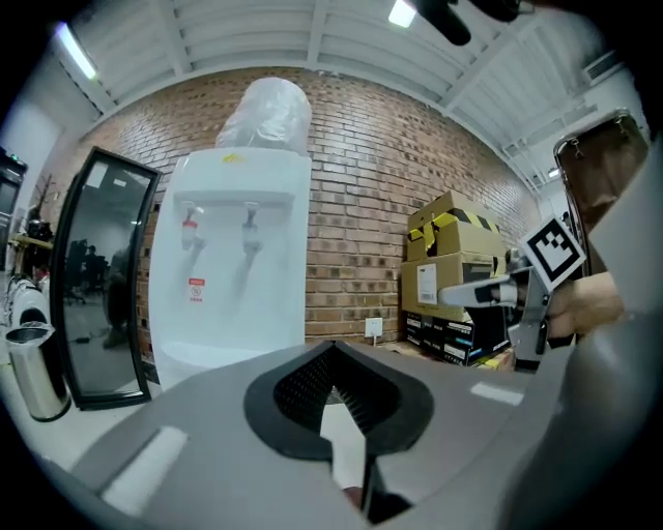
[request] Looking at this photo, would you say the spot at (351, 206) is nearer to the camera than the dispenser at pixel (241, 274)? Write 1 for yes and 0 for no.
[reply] 0
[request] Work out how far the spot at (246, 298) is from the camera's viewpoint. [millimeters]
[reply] 255 millimeters
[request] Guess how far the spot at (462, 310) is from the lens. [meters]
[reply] 0.390 meters
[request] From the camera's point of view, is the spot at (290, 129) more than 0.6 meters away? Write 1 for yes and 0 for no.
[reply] 0
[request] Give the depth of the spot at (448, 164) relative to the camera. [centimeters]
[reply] 96.4 centimeters
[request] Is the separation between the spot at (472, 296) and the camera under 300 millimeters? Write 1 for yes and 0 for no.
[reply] 1
